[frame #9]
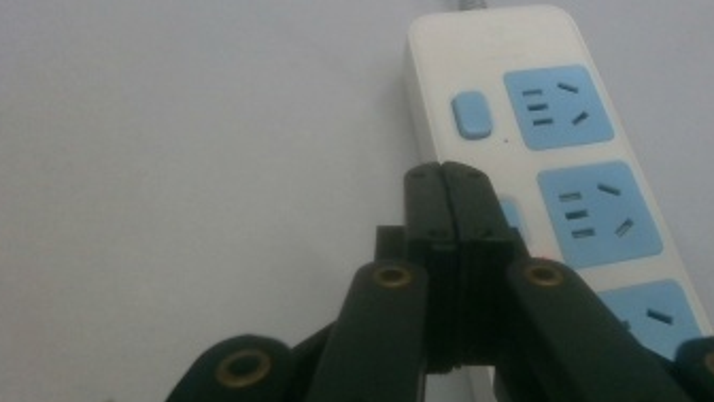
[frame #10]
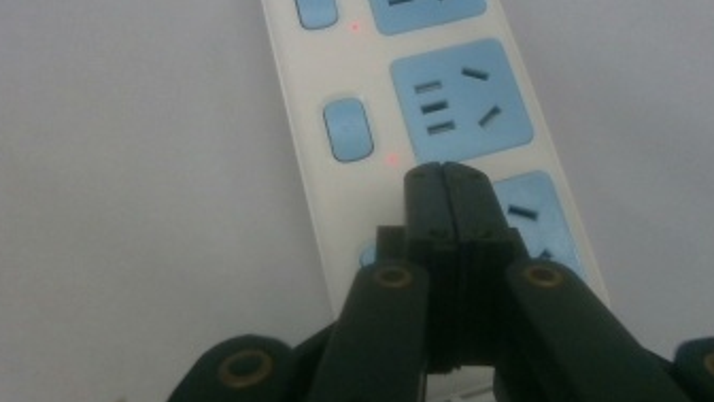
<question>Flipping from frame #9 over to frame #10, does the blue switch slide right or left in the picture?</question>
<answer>left</answer>
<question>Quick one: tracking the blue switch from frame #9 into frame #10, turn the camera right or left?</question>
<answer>left</answer>
